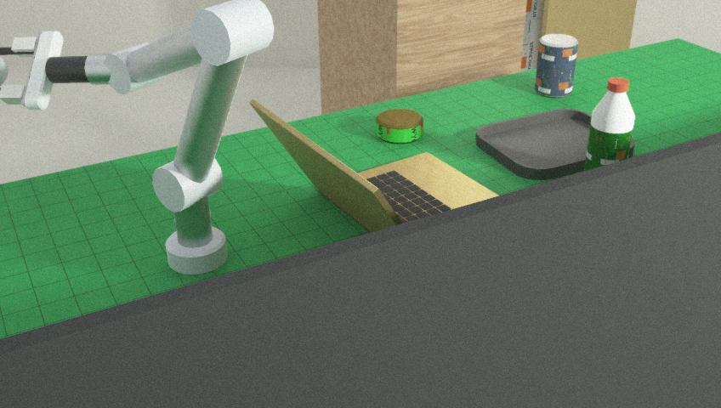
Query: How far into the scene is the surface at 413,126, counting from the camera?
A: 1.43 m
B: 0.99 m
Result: A: 1.43 m
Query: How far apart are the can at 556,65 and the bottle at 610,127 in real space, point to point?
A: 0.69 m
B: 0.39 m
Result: B: 0.39 m
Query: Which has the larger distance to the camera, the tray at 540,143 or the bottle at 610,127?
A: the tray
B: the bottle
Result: A: the tray
